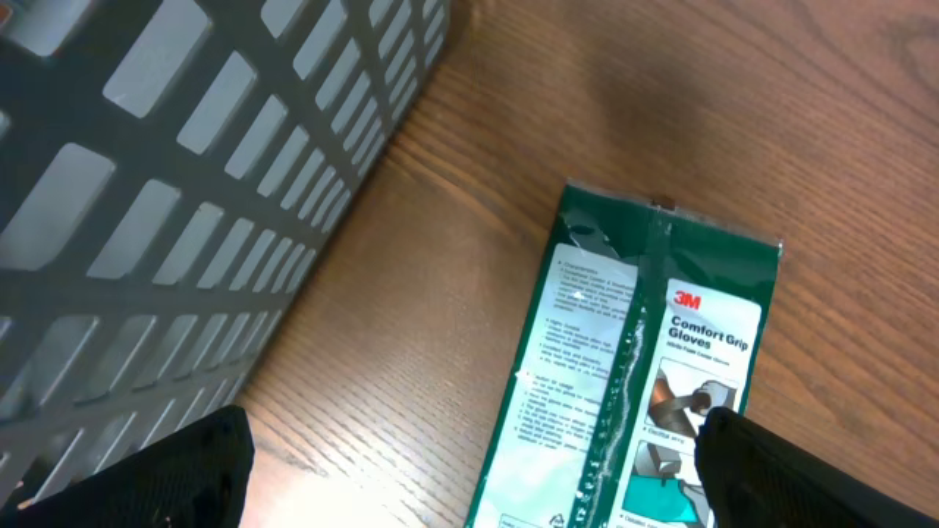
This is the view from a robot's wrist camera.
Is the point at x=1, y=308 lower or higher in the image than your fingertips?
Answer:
higher
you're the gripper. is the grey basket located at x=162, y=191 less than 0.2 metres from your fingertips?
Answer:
yes
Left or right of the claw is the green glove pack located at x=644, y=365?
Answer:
right
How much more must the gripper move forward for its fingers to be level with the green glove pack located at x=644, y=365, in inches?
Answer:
5.8 inches
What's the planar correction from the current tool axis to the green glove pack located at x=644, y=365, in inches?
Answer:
right by 3.9 inches, down by 3.9 inches
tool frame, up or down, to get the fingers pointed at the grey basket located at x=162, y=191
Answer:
up
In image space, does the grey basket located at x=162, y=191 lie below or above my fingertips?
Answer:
above
